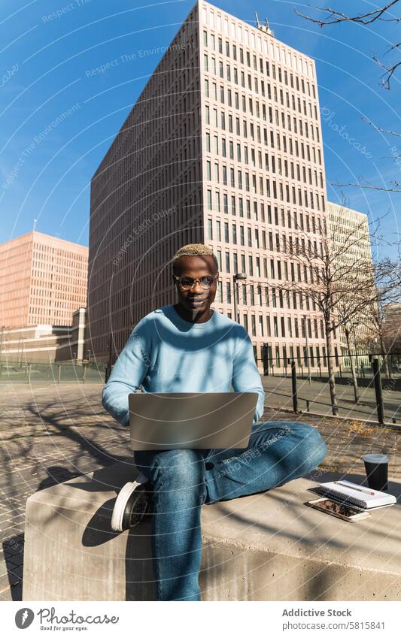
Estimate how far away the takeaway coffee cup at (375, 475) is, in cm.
229.3
